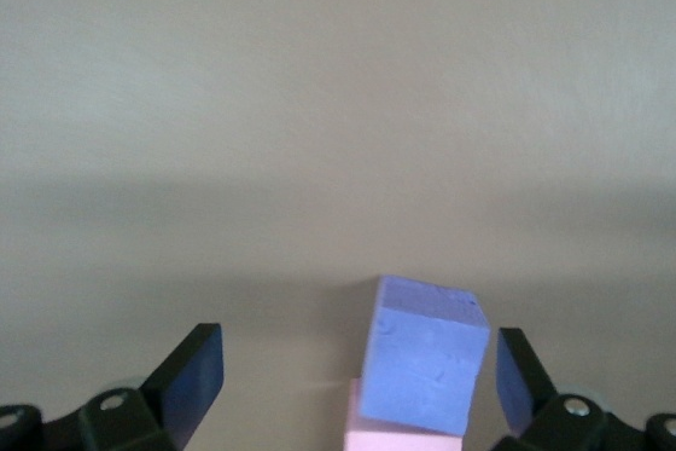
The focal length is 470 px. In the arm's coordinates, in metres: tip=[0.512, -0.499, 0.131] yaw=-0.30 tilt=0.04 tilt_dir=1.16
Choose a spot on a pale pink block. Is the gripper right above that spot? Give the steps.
Pale pink block: pixel (404, 441)
Going straight down, the gripper lands at: (373, 262)
Offset right in the image ≈ 0.017 m
Offset up in the image ≈ -0.083 m
Image right, in the arm's axes = (cos(yaw), sin(yaw)) = (cos(-0.30), sin(-0.30)) = (0.955, -0.296)
Image up, in the arm's axes = (-sin(yaw), cos(yaw)) = (0.296, 0.955)
Move = offset right * image right + offset up * image up = 0.017 * (0.955, -0.296) + (-0.083) * (0.296, 0.955) = (-0.008, -0.084) m
New position = tip + move = (0.512, -0.499) + (-0.008, -0.084) = (0.504, -0.583) m
Distance to move = sqrt((-0.008)^2 + (-0.084)^2) = 0.084 m
Lined up (within 0.02 m)? 0.084 >= 0.02, so no
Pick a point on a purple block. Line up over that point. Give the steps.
Purple block: pixel (421, 356)
Going straight down, the gripper lands at: (373, 262)
Offset right in the image ≈ 0.026 m
Offset up in the image ≈ -0.035 m
Image right, in the arm's axes = (cos(yaw), sin(yaw)) = (cos(-0.30), sin(-0.30)) = (0.955, -0.296)
Image up, in the arm's axes = (-sin(yaw), cos(yaw)) = (0.296, 0.955)
Move = offset right * image right + offset up * image up = 0.026 * (0.955, -0.296) + (-0.035) * (0.296, 0.955) = (0.014, -0.041) m
New position = tip + move = (0.512, -0.499) + (0.014, -0.041) = (0.526, -0.540) m
Distance to move = sqrt(0.014^2 + (-0.041)^2) = 0.043 m
Already lined up (within 0.02 m)? 0.043 >= 0.02, so no
